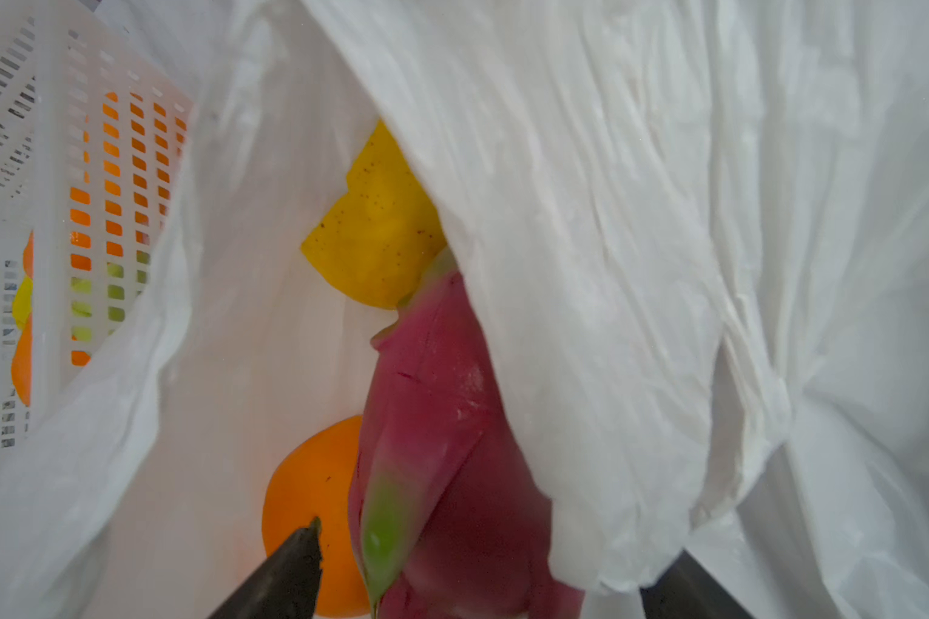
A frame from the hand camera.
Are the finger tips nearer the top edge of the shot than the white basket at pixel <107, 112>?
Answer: No.
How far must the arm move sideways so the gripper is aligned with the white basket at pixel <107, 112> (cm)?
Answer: In the left-right direction, the white basket at pixel <107, 112> is displaced from the claw by 19.4 centimeters left.
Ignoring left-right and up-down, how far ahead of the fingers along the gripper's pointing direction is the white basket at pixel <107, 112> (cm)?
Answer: For the fingertips to be even with the white basket at pixel <107, 112>, the arm must advance 18.0 centimeters.
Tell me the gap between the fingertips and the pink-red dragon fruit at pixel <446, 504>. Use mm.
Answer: The distance separating the pink-red dragon fruit at pixel <446, 504> from the fingertips is 14 millimeters.
